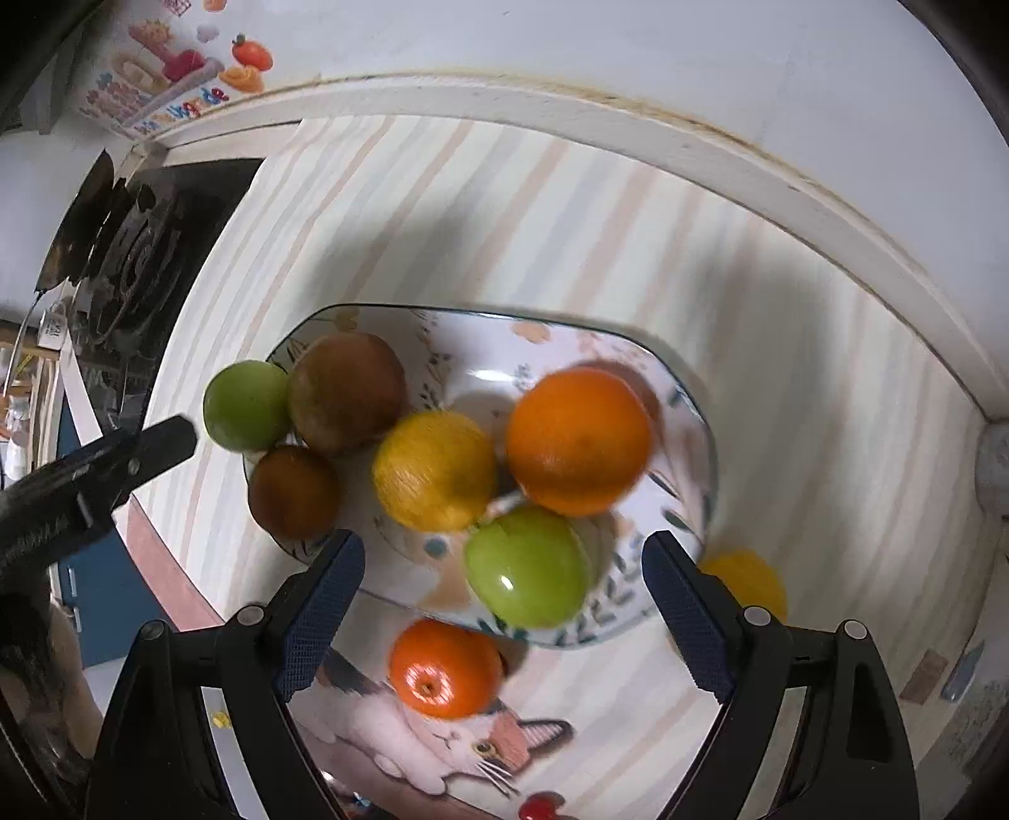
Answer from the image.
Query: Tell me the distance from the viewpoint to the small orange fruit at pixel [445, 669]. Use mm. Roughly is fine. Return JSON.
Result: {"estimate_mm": 165}
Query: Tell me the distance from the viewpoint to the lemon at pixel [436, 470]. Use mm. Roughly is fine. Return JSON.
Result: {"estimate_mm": 159}
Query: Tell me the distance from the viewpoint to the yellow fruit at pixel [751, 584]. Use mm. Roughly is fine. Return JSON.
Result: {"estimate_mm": 135}
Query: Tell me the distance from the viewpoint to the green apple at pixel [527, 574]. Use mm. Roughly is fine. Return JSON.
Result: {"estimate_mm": 150}
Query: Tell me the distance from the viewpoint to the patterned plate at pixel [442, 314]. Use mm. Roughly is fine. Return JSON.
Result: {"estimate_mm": 199}
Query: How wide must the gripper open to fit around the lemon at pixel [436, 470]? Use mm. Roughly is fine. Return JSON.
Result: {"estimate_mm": 56}
